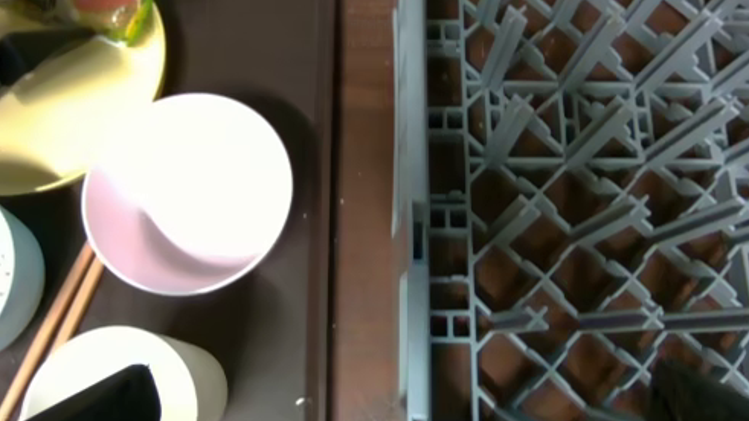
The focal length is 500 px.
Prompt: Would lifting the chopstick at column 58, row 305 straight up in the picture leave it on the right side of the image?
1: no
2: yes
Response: 1

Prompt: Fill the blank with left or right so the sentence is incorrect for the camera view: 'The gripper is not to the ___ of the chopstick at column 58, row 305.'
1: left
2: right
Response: 2

